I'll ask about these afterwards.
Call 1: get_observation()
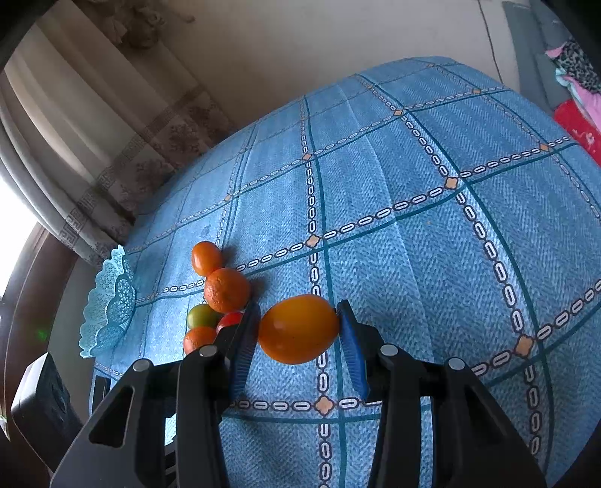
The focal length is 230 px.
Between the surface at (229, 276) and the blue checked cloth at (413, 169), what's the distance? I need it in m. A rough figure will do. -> 0.18
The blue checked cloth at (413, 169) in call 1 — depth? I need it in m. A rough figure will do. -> 0.18
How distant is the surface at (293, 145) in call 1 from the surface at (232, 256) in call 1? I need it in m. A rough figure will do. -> 0.17
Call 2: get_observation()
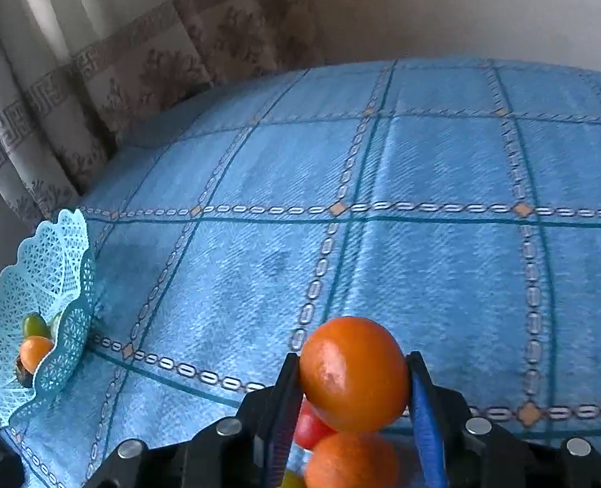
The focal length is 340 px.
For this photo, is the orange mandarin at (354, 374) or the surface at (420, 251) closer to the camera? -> orange mandarin at (354, 374)
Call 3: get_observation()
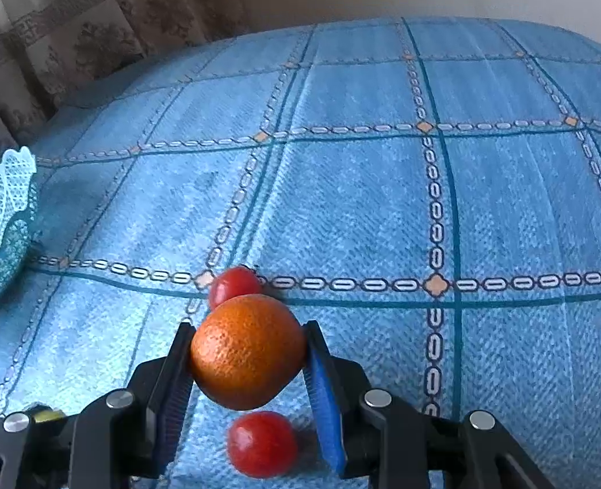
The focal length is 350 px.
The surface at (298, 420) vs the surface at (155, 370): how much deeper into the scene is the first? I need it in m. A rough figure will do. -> 0.05
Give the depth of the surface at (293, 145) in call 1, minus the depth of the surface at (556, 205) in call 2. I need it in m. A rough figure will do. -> 0.12
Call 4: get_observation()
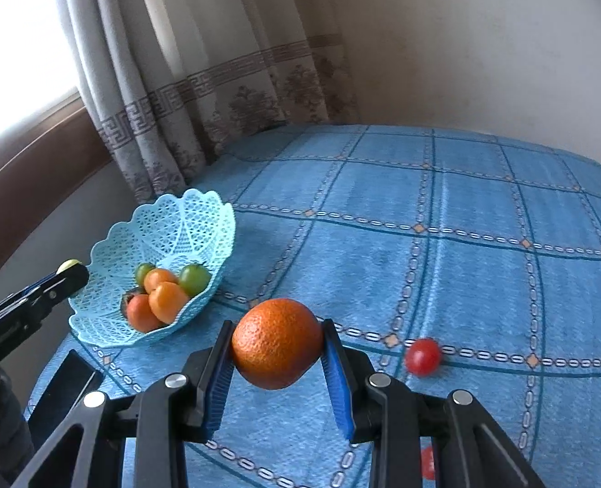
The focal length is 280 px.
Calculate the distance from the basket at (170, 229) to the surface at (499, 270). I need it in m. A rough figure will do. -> 0.38
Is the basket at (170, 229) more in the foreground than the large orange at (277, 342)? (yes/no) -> no
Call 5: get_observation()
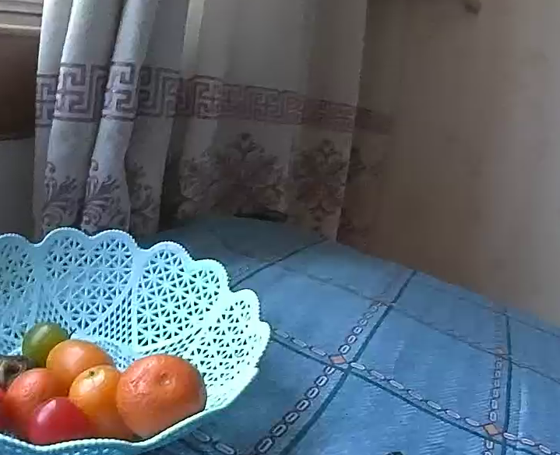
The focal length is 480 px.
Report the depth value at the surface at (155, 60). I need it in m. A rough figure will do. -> 0.42
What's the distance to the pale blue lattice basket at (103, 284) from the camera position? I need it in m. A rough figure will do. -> 0.33
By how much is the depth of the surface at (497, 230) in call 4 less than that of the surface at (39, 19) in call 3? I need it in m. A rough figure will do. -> 0.10
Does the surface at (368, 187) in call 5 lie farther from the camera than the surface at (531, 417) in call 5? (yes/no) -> yes
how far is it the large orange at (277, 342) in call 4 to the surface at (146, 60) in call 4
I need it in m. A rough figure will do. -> 0.43
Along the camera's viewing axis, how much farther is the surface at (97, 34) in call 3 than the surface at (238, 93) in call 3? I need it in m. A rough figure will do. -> 0.17
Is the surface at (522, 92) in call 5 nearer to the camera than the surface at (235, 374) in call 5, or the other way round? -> surface at (235, 374) in call 5
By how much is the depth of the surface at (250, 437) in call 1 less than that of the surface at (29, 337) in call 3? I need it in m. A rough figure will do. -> 0.06
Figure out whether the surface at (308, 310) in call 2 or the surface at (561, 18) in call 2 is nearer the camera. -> surface at (308, 310) in call 2
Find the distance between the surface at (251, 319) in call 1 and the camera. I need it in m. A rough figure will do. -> 0.11
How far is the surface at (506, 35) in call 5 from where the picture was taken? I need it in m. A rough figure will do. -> 1.03
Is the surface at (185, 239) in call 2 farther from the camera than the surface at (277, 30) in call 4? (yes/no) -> no
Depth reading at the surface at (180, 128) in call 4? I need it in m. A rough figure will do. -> 0.40
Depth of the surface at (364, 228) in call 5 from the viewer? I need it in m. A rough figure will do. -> 1.23
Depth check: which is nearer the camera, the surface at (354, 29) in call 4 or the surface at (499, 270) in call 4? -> surface at (499, 270) in call 4
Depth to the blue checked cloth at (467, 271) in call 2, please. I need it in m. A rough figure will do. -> 0.17
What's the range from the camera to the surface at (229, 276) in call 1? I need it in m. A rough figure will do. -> 0.18
